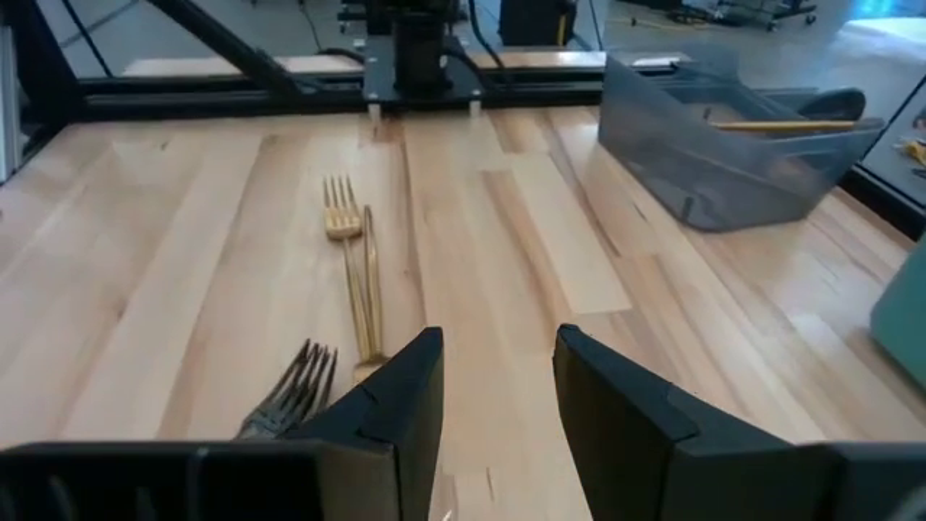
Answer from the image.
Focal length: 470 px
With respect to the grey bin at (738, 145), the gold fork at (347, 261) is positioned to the left in the frame.
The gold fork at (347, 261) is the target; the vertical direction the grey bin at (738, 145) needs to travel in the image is down.
